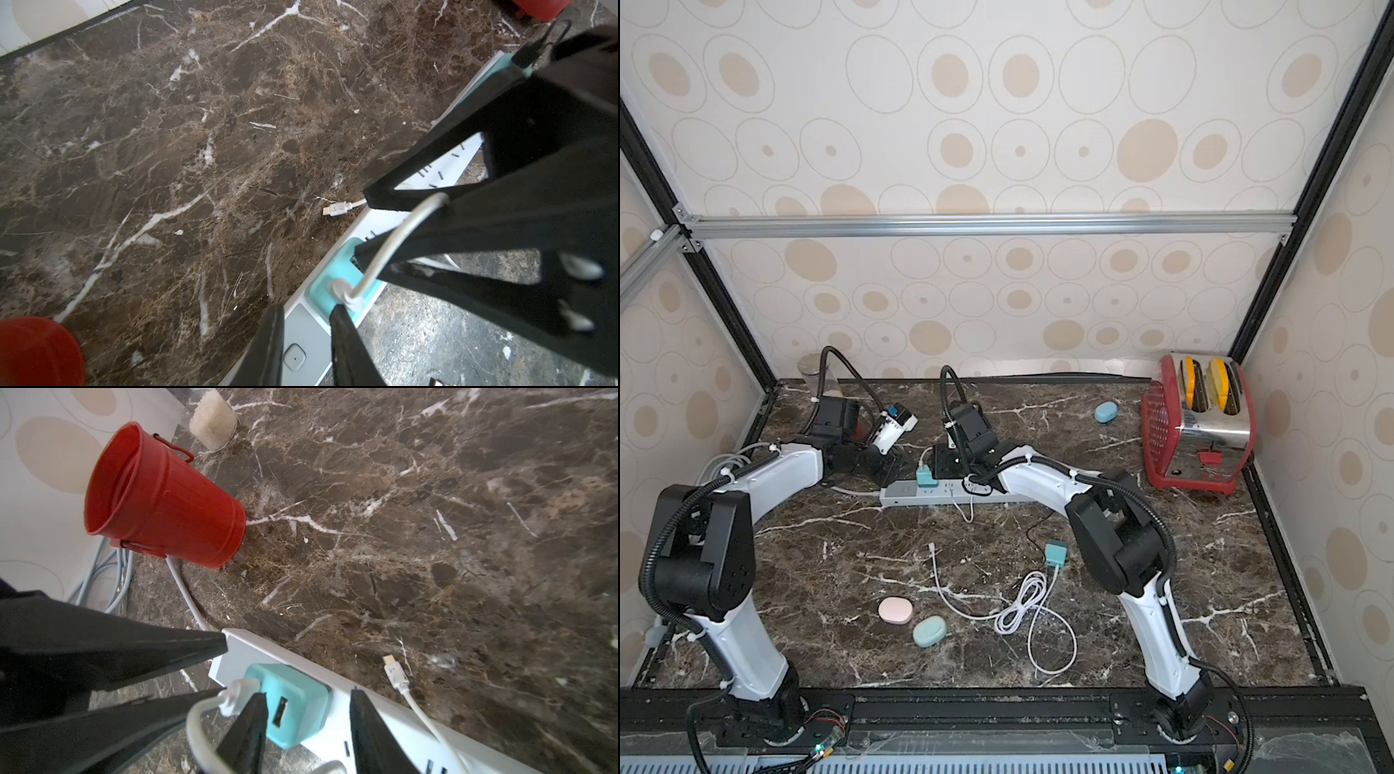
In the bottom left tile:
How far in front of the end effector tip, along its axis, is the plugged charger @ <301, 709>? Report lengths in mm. The plugged charger @ <301, 709> is 6 mm ahead.
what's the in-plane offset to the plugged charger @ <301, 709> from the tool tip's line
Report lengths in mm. Roughly 4 mm left and 13 mm down.
